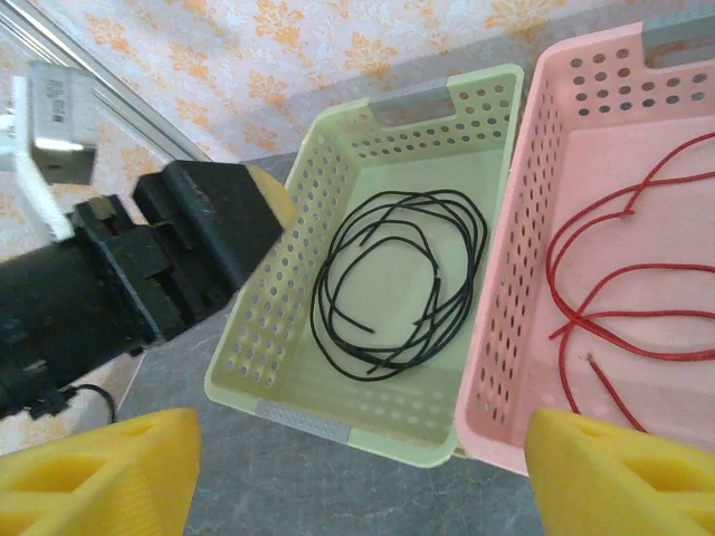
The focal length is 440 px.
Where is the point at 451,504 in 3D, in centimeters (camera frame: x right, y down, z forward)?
(5.9, 15.9, 28.7)

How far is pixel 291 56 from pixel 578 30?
26.6 centimetres

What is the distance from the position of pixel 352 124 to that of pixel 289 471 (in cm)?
32.5

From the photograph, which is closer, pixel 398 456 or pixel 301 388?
pixel 398 456

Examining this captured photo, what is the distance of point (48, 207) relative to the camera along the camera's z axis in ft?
0.548

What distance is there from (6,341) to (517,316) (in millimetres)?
263

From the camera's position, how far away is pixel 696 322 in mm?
261

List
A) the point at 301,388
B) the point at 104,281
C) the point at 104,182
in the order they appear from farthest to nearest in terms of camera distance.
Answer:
1. the point at 104,182
2. the point at 301,388
3. the point at 104,281

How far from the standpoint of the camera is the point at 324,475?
34.3cm

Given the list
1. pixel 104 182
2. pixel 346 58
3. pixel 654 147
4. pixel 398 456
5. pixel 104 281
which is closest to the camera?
pixel 104 281

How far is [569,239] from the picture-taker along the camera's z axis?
0.313m

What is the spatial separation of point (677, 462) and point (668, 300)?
0.250 m

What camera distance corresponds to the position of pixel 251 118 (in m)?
0.557

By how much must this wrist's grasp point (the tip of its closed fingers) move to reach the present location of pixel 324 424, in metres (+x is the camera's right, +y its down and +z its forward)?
(-0.023, 0.063, 0.174)

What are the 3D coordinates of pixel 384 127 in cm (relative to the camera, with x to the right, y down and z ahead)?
(2.2, -13.4, 42.8)

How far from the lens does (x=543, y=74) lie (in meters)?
0.317

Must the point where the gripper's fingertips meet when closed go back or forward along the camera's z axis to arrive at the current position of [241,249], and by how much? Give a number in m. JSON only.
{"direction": "forward", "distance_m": 0.092}

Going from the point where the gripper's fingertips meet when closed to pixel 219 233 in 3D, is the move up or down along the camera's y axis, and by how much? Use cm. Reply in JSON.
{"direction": "up", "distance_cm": 4.8}

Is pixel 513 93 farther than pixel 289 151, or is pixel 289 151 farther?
pixel 289 151

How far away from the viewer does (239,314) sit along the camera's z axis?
0.362 meters

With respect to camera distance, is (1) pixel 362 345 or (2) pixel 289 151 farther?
(2) pixel 289 151

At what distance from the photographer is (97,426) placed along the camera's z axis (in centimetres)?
56.9

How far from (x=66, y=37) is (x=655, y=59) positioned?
23.80 inches

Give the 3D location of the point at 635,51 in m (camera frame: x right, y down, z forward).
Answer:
(0.189, -0.147, 0.299)

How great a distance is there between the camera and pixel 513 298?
0.922ft

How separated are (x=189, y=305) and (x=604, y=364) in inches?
9.84

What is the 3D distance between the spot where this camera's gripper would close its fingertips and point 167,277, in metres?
0.111
